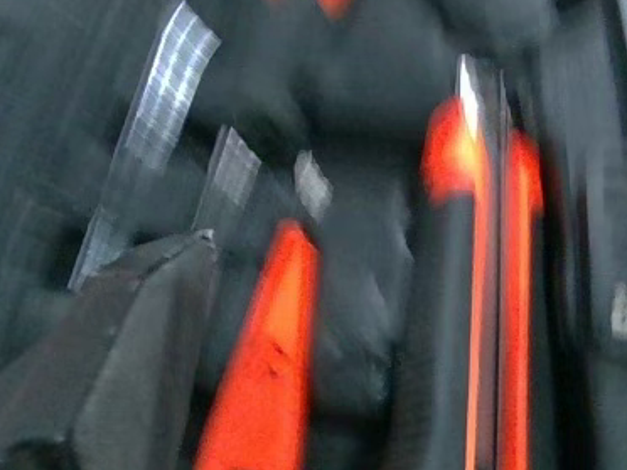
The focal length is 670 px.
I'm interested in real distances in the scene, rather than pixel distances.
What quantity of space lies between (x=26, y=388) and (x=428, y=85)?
125mm

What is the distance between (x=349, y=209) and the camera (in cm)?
15.0

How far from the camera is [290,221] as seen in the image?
148mm

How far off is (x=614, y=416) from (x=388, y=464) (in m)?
0.043

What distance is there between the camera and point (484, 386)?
4.89 inches

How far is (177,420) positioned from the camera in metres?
0.084

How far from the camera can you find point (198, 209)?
0.495 ft

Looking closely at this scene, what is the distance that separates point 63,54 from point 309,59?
6.1 centimetres

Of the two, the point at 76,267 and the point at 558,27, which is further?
the point at 558,27

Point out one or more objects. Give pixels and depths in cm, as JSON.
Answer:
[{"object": "knife", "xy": [486, 317], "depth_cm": 13.1}]

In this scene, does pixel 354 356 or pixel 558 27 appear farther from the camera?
pixel 558 27

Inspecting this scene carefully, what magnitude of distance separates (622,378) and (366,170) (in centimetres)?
7.2

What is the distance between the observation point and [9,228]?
14.4 cm

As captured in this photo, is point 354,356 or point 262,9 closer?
point 354,356

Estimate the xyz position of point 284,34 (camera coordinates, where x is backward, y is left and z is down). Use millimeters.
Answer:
(-174, 8, -53)

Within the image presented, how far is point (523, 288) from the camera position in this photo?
0.454 feet

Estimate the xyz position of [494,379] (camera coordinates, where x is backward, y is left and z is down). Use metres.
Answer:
(-0.126, -0.035, 0.028)

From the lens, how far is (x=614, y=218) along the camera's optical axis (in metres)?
0.137
